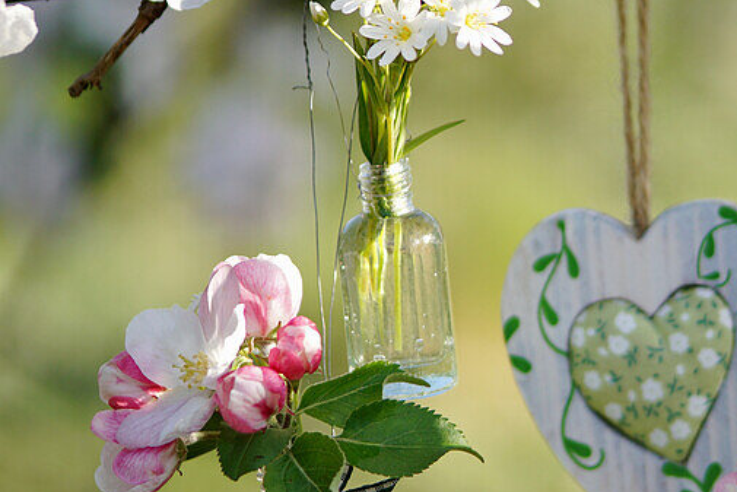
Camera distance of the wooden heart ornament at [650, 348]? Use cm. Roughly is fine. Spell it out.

fifty-seven centimetres

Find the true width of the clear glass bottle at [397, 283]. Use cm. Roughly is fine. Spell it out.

two centimetres

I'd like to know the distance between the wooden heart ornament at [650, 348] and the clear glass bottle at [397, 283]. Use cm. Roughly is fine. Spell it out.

nine centimetres

